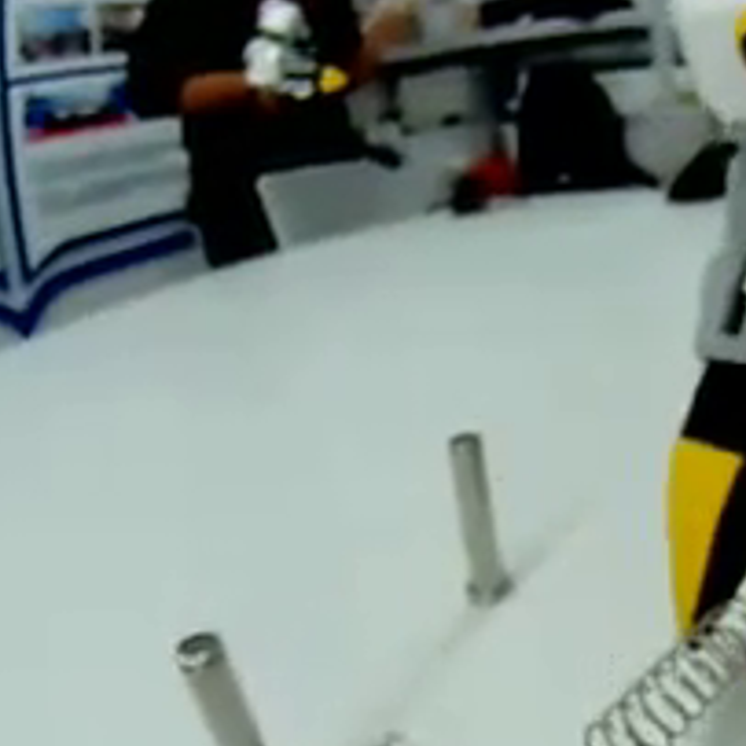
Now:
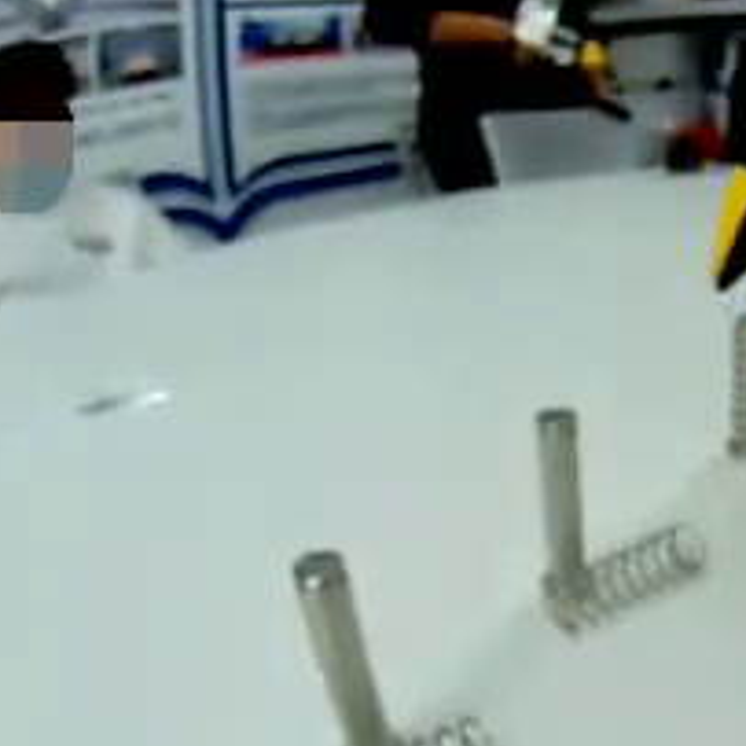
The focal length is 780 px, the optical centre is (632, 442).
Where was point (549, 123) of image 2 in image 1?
[327, 177]
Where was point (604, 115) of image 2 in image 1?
[378, 163]
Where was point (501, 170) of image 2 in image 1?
[281, 233]
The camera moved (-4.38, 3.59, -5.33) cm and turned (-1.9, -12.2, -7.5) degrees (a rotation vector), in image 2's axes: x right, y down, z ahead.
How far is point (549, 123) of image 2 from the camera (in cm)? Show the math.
Same point in image 1: (327, 177)
Lens distortion: too large to triangulate
Depth by eye ≈ 148.1 cm
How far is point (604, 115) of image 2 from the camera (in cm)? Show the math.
Same point in image 1: (378, 163)
Lens distortion: too large to triangulate
Depth by eye ≈ 156.6 cm
